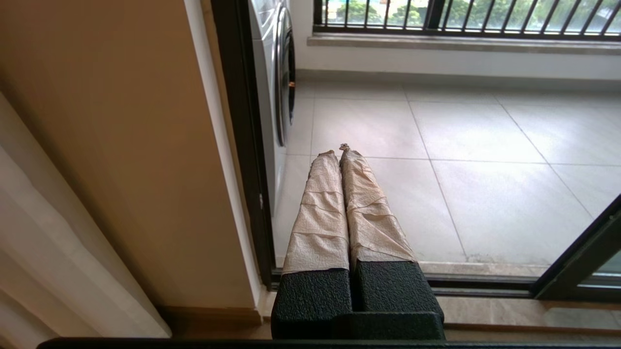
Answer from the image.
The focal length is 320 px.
Compute the depth of the spot at pixel 343,21 in camera coordinates. Reply in plain English.
Along the camera's viewing axis, the spot at pixel 343,21 is 202.2 centimeters out.

is the spot at pixel 596,243 more distant from the lens than the spot at pixel 460,242
Reply YES or NO.
NO

Is the camera closer to the spot at pixel 418,248 than to the spot at pixel 484,142? Reply YES or NO.
YES

What's the depth to the spot at pixel 557,247? Reply in plain English.
The scene depth at the spot at pixel 557,247 is 112.6 centimeters.

Guess how far the spot at pixel 475,279 is from the lens. Reply in plain English.
The spot at pixel 475,279 sits 100.3 centimeters from the camera.

